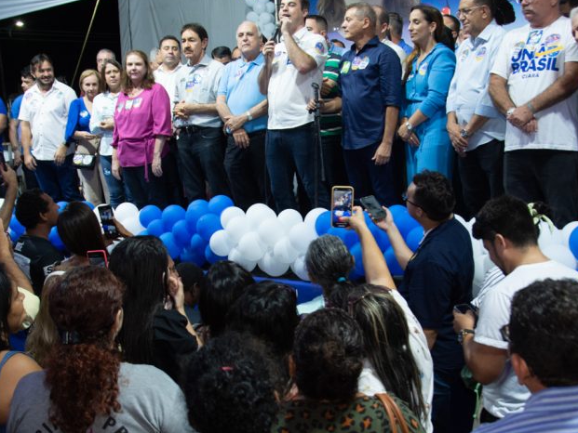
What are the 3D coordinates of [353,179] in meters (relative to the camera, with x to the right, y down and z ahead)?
(0.44, -0.25, 4.78)

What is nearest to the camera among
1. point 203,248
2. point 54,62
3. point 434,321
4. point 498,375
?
point 498,375

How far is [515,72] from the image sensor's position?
3838 millimetres

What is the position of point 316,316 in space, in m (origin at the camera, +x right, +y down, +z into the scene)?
(0.07, 0.24, 1.69)

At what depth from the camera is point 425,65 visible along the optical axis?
14.9 ft

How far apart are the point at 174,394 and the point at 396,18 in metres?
4.98

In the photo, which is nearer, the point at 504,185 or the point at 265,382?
the point at 265,382

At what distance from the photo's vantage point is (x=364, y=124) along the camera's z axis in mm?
4572

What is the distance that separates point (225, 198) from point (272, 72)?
0.96 meters

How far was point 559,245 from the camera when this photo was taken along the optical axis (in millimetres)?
3316

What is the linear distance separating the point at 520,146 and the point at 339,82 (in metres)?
1.48

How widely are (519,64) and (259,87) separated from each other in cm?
201

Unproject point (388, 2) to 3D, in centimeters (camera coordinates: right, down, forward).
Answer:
(107, -230, 751)

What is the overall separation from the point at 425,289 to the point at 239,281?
71cm

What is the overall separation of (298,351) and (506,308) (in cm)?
71

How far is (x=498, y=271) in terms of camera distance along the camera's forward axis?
8.34 feet

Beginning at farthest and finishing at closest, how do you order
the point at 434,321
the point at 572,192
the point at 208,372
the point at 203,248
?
the point at 203,248
the point at 572,192
the point at 434,321
the point at 208,372

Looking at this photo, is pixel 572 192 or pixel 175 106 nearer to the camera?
pixel 572 192

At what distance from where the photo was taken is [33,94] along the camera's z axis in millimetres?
6832

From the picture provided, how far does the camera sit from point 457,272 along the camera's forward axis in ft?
8.63

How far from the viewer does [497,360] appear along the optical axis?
2.03 m

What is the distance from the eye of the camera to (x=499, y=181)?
4.13 metres

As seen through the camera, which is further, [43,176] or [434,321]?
[43,176]
